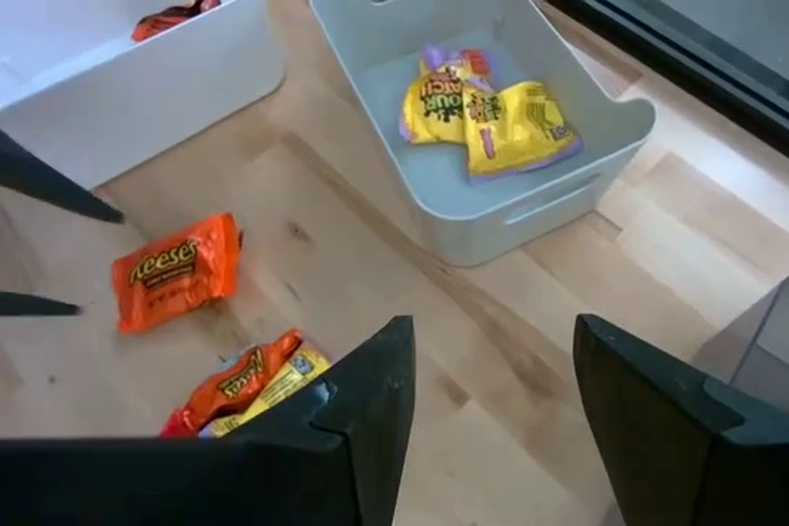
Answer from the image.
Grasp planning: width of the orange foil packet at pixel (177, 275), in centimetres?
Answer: 4.7 cm
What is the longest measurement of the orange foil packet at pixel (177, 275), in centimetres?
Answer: 7.8 cm, roughly.
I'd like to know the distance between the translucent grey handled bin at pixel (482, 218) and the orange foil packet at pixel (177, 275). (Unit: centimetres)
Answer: I get 18.8 cm.
